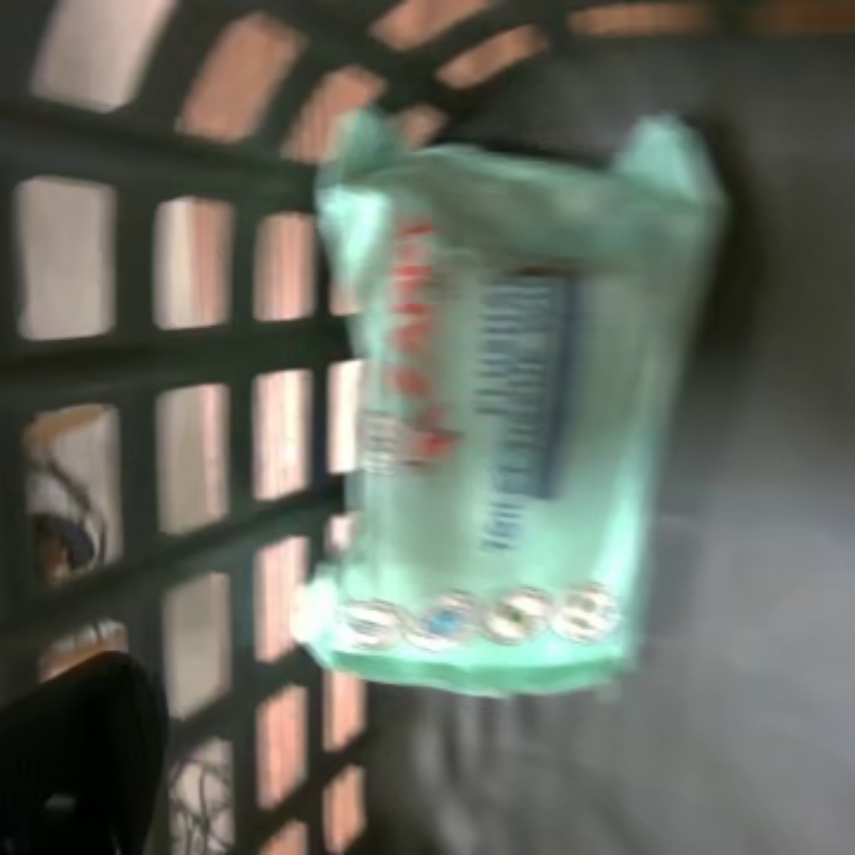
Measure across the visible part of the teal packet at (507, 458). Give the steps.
Real size ≈ 10.6 cm
Opposite edges: (496, 695), (521, 161)
Size in the image = √((521 − 496)² + (695 − 161)²) = 535 px
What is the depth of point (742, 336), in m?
0.164
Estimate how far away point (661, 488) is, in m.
0.176
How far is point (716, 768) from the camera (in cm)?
18.6
